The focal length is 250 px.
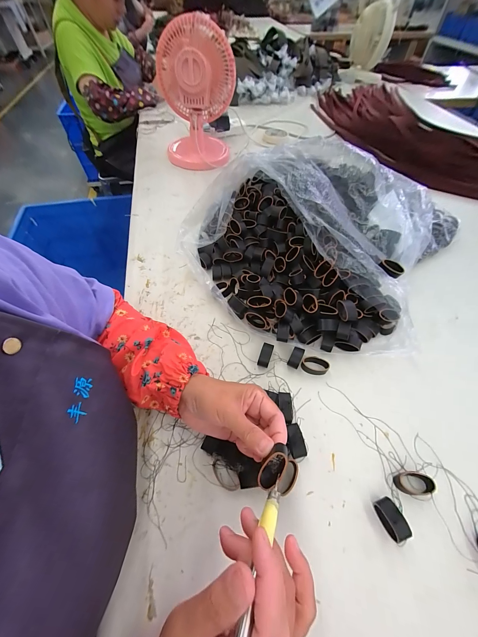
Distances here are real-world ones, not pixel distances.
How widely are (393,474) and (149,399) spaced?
0.32 m

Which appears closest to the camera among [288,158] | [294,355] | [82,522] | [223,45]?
[82,522]

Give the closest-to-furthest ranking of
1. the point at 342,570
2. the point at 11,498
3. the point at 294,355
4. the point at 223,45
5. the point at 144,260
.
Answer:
the point at 11,498 < the point at 342,570 < the point at 294,355 < the point at 144,260 < the point at 223,45

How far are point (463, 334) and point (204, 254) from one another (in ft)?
1.61

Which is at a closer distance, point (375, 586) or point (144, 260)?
point (375, 586)

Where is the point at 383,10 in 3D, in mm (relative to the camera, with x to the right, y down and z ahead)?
(564, -1208, 980)

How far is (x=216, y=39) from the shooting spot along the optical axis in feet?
2.01

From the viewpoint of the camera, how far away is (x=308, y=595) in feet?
0.57

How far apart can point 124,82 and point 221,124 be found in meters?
0.47

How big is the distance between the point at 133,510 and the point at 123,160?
1.31m

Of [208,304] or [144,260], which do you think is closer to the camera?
[208,304]

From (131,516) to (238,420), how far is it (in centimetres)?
15.6

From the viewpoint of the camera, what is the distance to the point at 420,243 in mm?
476

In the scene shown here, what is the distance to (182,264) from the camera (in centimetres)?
51.6

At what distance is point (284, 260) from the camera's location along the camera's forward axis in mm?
474

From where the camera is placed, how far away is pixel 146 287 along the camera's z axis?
0.48 m

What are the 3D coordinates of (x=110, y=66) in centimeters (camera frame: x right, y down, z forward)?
(-45.0, -88.7, 88.0)

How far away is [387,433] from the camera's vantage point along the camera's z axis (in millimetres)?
340

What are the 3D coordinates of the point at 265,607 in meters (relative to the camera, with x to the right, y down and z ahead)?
(0.015, 0.164, 0.142)

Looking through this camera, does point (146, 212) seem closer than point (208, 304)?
No

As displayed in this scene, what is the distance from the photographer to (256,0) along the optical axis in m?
1.59

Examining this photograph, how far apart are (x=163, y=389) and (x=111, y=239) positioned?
1173mm

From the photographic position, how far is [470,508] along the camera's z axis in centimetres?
29.0
